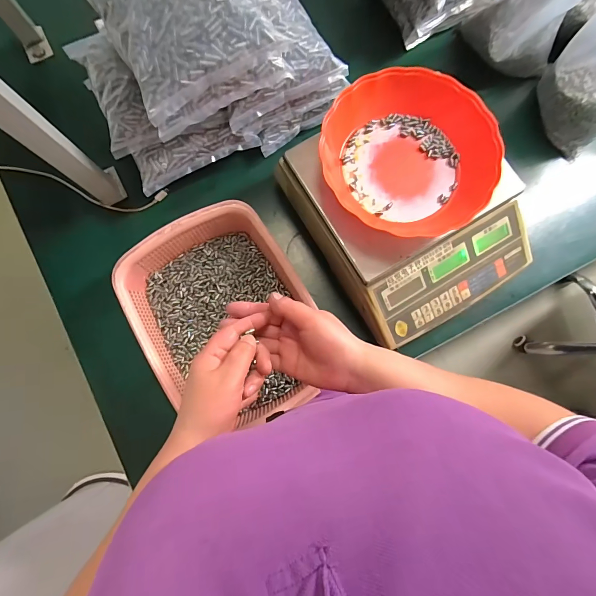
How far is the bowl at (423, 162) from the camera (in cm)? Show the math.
Endpoints: (318, 151), (504, 151)
Real size ≈ 23.1 cm
Apparent size = 504 − 318 = 186 px
Focal length ≈ 340 px
Distance from the camera = focal length × real size ÷ apparent size = 340 × 23.1 ÷ 186 = 42.2 cm
